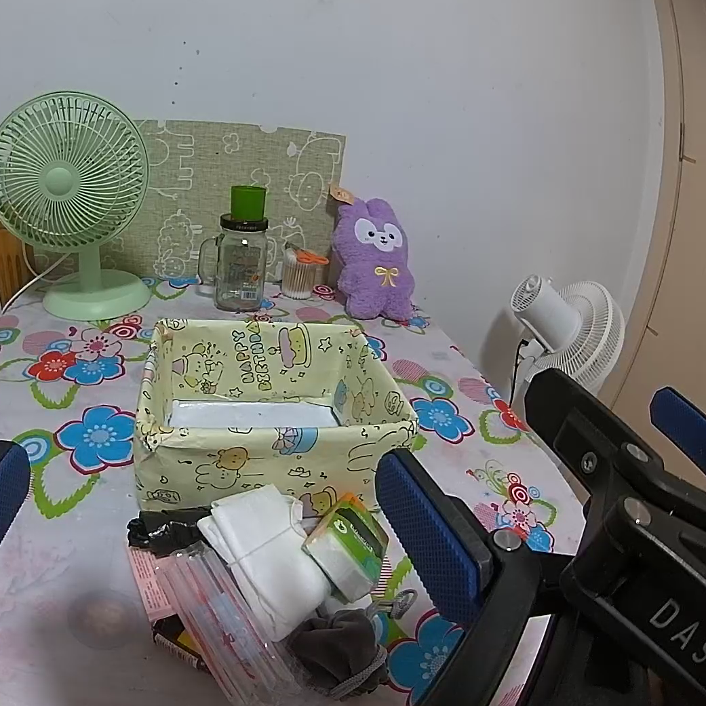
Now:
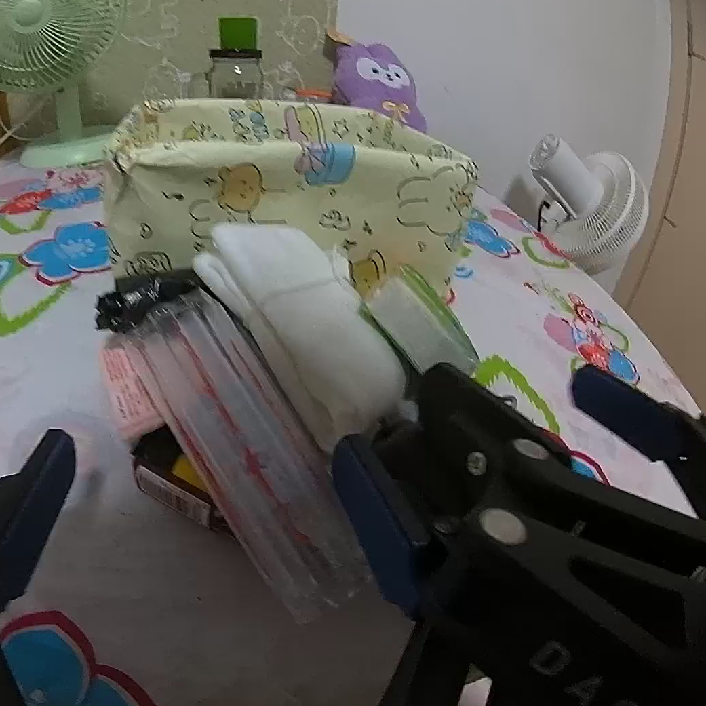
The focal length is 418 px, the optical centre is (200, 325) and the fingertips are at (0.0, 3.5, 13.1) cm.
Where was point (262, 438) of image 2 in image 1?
[233, 626]
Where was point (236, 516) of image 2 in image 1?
[215, 667]
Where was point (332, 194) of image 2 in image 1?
[299, 458]
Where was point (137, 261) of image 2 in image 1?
[156, 493]
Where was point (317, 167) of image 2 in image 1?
[288, 445]
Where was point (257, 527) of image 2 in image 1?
[226, 673]
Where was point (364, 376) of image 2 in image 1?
[299, 598]
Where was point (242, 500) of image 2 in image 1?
[220, 658]
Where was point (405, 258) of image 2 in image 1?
[352, 489]
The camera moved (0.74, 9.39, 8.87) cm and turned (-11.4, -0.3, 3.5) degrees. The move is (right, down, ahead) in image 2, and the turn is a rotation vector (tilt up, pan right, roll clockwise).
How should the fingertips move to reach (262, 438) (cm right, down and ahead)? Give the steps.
Match in image 1: (233, 626)
Lens distortion: too large to triangulate
Depth ≈ 12.1 cm
Right of the camera ≈ 1.9 cm
Down from the camera ≈ 3.4 cm
From the fingertips = (right, down, depth) - fingertips = (1.9, 3.4, 12.1) - (0.0, 3.5, 13.1) = (1.9, -0.1, -1.0) cm
If I closed now, would that point be between the fingertips? yes
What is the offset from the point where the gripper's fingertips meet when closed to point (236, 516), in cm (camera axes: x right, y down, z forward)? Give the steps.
Match in image 1: (215, 667)
Lens distortion: too large to triangulate
Depth ≈ 11.3 cm
Right of the camera ≈ 1.0 cm
Down from the camera ≈ 5.6 cm
From the fingertips = (right, down, depth) - fingertips = (1.0, 5.6, 11.3) - (0.0, 3.5, 13.1) = (1.0, 2.1, -1.8) cm
If I closed now, would that point be between the fingertips? maybe
